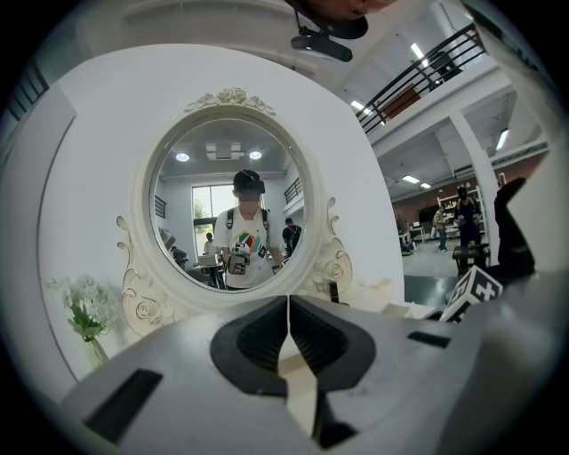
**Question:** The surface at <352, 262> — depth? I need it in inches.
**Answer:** Estimated at 17 inches.

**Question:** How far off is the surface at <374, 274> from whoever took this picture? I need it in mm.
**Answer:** The surface at <374, 274> sits about 495 millimeters away.

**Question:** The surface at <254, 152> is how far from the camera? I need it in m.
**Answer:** Looks like 0.41 meters.

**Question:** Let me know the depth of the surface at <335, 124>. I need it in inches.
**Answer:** About 23 inches.

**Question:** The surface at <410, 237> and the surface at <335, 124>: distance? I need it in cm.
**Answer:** Straight line: 509 centimeters.

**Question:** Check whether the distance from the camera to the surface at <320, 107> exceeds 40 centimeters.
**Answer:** yes

